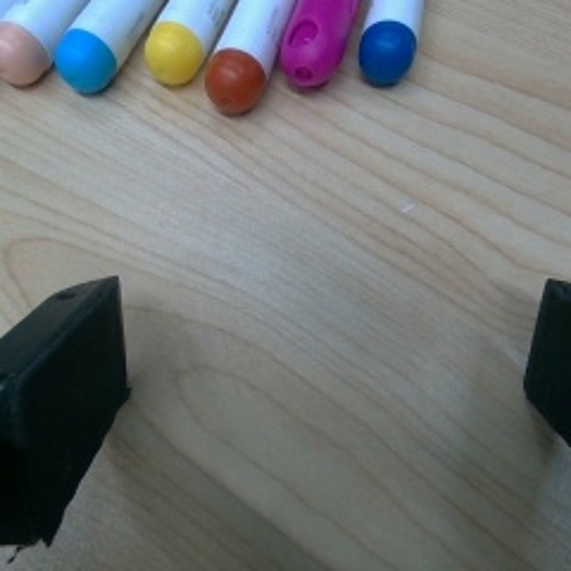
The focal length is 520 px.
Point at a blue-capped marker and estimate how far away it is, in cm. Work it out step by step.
Position in the image: (388, 39)
Edge pixels: (363, 37), (415, 45)
Size in the image = √((415 − 363)² + (45 − 37)²) = 53 px
Physical size ≈ 1.3 cm
Depth = focal length × physical size / size in the image = 520 × 1.3 / 53 = 12.8 cm
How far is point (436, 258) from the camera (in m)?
0.115
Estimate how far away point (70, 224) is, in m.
0.121
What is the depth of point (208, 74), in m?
0.129
